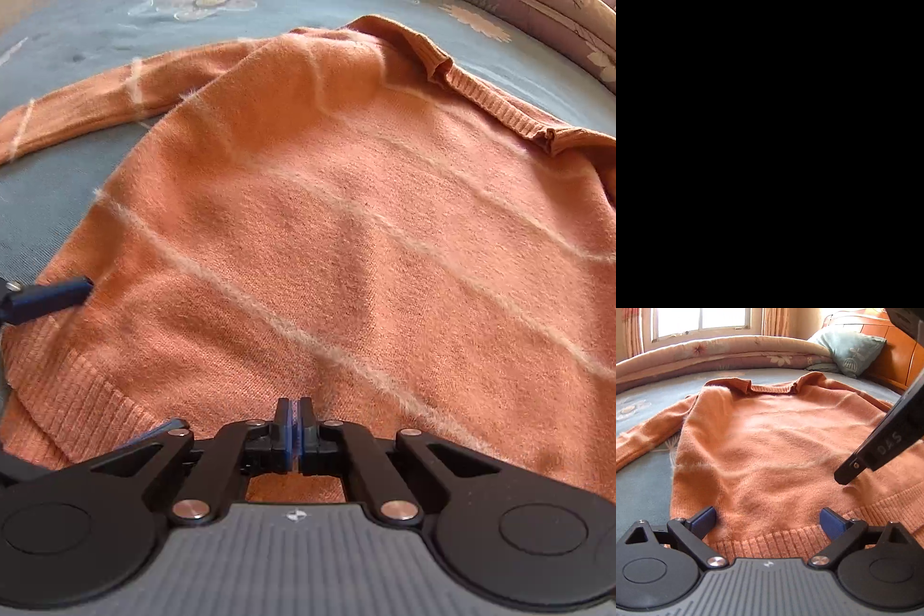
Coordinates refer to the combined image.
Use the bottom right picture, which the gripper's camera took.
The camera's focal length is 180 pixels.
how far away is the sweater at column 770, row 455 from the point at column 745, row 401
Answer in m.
~0.222 metres.

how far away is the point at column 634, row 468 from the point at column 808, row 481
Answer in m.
~0.233 metres.

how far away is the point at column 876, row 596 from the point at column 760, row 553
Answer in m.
~0.099 metres.

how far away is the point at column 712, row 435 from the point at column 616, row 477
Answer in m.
~0.157 metres.

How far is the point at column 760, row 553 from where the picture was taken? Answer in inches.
~4.8 inches.

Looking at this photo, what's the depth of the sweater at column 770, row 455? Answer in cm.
~22.0 centimetres.

